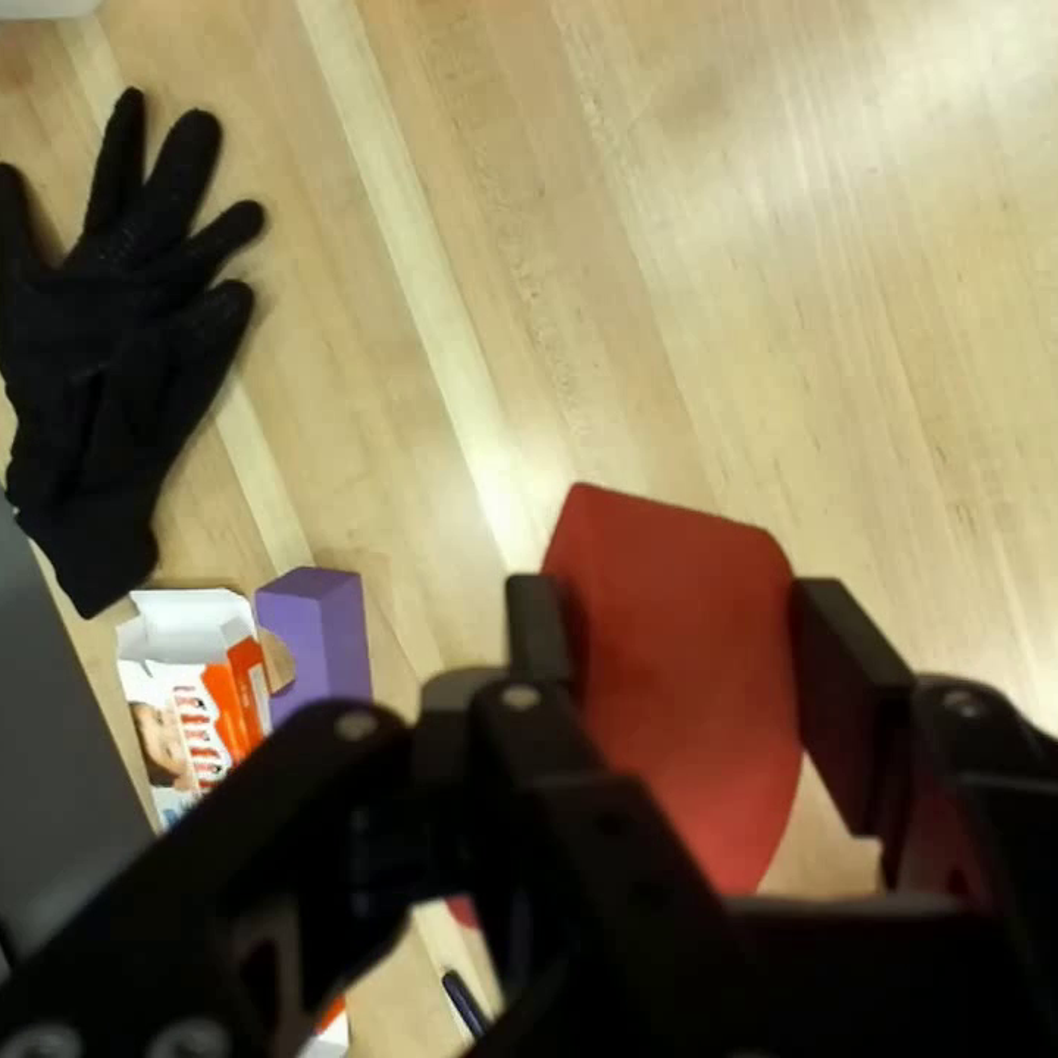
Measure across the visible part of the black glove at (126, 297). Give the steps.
Physical size ≈ 24.8 cm
Edge pixels: (118, 99), (138, 585)
Apparent size = √((138 − 118)² + (585 − 99)²) = 486 px
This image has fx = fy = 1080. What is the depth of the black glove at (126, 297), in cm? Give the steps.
Depth = focal length × physical size / apparent size = 1080 × 24.8 / 486 = 55.1 cm
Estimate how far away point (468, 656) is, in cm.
51.9
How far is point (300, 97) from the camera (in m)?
0.471
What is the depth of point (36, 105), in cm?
54.4
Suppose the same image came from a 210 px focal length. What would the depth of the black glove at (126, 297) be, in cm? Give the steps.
Depth = focal length × physical size / apparent size = 210 × 24.8 / 486 = 10.7 cm
